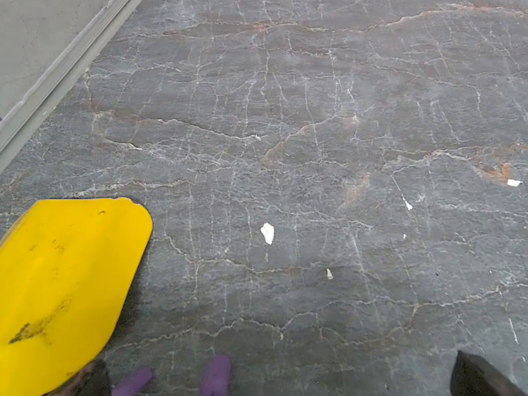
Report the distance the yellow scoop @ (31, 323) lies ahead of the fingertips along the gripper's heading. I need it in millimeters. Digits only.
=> 26
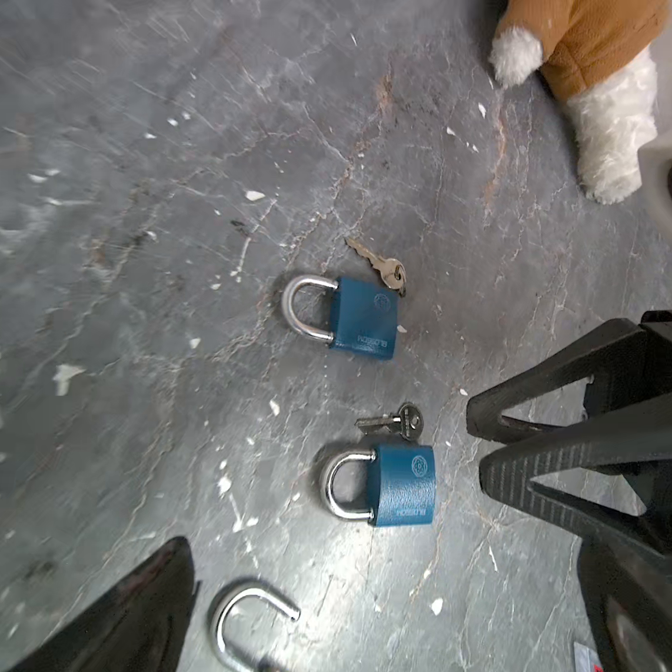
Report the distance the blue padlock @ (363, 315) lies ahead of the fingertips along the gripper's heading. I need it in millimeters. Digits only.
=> 129
